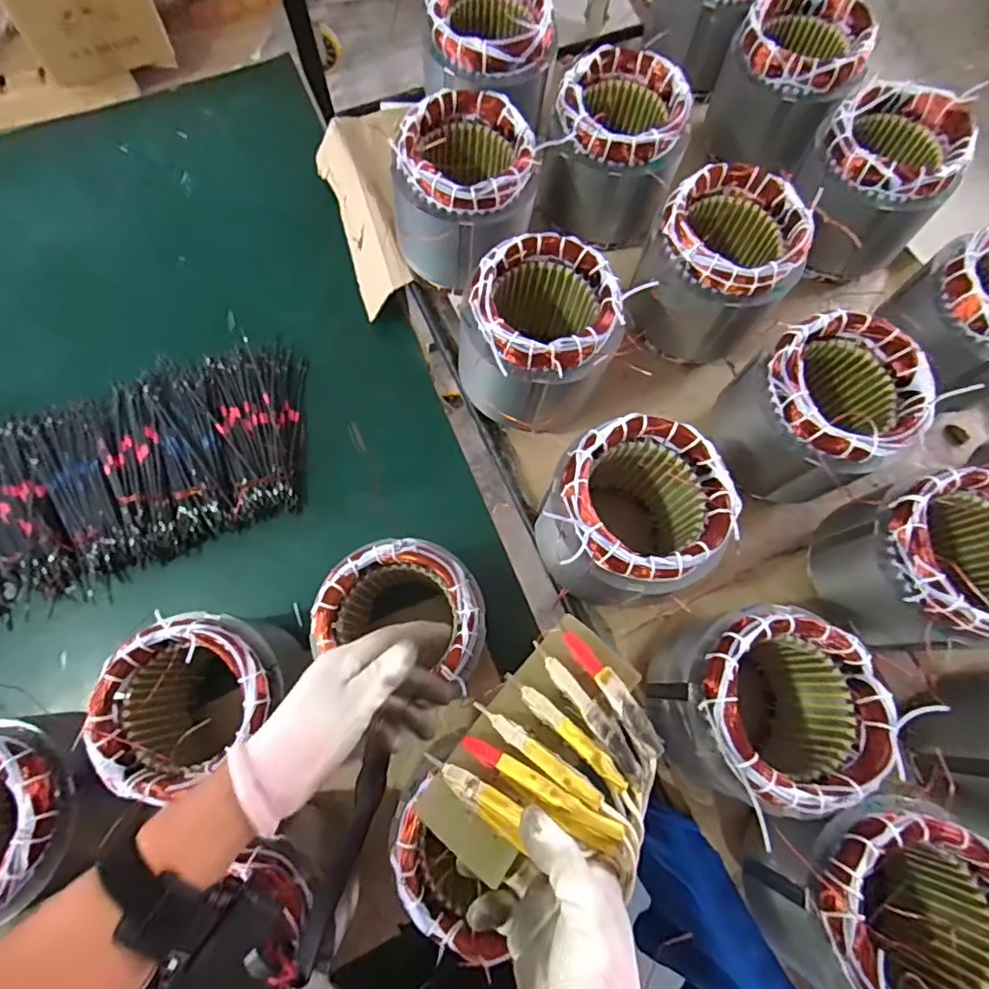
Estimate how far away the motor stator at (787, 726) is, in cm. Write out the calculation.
Edge pixels: (649, 712), (898, 712)
True size ≈ 21.4 cm
Size in pixels = 898 - 649 = 249 px
Focal length ≈ 560 px
Depth = focal length * true size / size in pixels = 560 * 21.4 / 249 = 48.1 cm
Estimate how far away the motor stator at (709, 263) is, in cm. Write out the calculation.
Edge pixels: (768, 170), (675, 361)
True size ≈ 23.1 cm
Size in pixels = sqrt((768 - 675)^2 + (361 - 170)^2) = 212 px
Depth = focal length * true size / size in pixels = 560 * 23.1 / 212 = 61.0 cm
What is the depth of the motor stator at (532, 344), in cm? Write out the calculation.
Edge pixels: (542, 231), (542, 432)
True size ≈ 20.5 cm
Size in pixels = 432 - 231 = 201 px
Depth = focal length * true size / size in pixels = 560 * 20.5 / 201 = 57.1 cm
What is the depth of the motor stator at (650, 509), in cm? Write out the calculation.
Edge pixels: (539, 508), (743, 508)
True size ≈ 18.5 cm
Size in pixels = 743 - 539 = 204 px
Depth = focal length * true size / size in pixels = 560 * 18.5 / 204 = 50.8 cm
